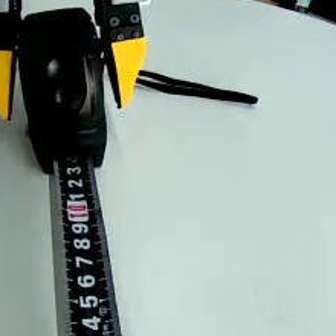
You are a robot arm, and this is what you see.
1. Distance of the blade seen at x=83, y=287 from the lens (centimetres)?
Somewhere near 12.8 centimeters.
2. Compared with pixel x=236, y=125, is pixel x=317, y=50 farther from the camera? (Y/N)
Y
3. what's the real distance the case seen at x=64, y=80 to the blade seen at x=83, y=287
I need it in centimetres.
They're about 10.3 centimeters apart.
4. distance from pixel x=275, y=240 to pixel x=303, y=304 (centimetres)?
Around 4.1 centimeters, point to point.
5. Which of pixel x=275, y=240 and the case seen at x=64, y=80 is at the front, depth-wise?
Closer: the case seen at x=64, y=80
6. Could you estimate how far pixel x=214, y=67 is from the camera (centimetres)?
Maybe 32.1 centimeters.
